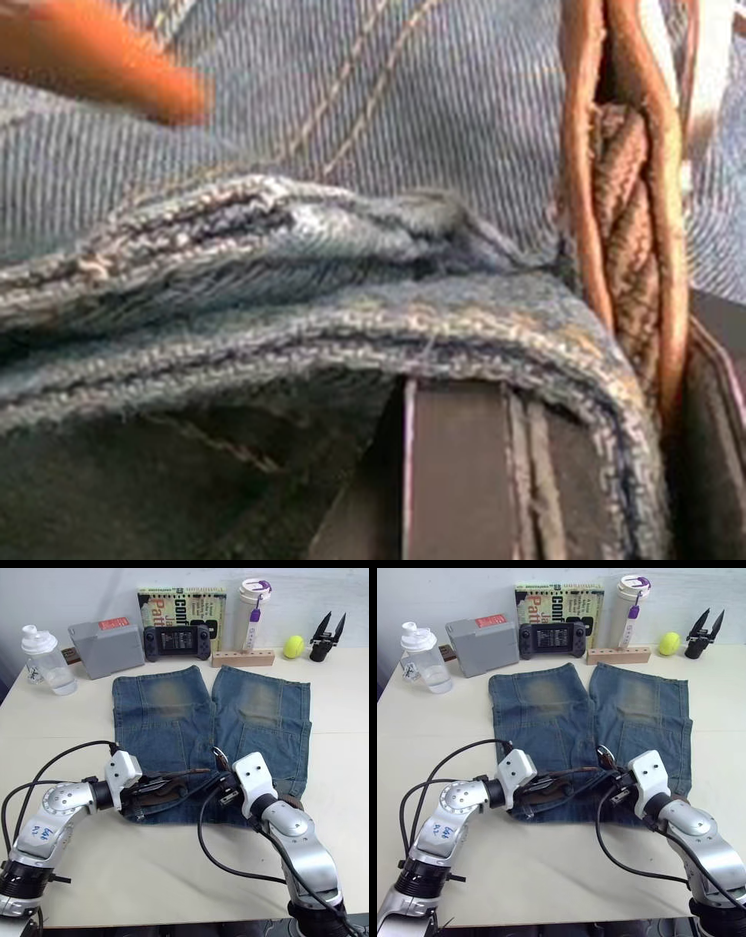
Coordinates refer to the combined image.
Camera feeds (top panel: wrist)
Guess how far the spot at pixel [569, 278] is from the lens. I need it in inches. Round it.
3 inches
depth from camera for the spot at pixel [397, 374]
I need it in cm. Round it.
7 centimetres
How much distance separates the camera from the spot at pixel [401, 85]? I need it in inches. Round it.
5 inches
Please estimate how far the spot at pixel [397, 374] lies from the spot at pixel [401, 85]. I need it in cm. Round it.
7 centimetres
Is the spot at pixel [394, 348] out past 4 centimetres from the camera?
Yep
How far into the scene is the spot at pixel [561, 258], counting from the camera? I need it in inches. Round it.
3 inches
